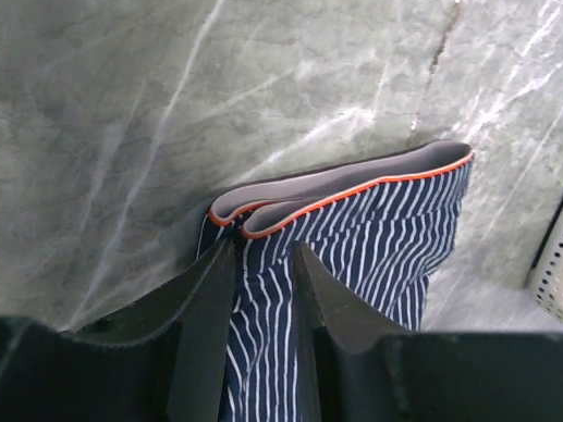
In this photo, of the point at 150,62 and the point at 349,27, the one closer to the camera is the point at 150,62.
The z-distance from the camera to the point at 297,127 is 164 mm.
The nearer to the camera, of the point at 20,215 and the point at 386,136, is the point at 20,215.
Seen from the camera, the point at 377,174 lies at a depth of 206 mm.
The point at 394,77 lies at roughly 187 mm from the camera.
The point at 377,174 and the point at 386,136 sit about 19 mm from each other.
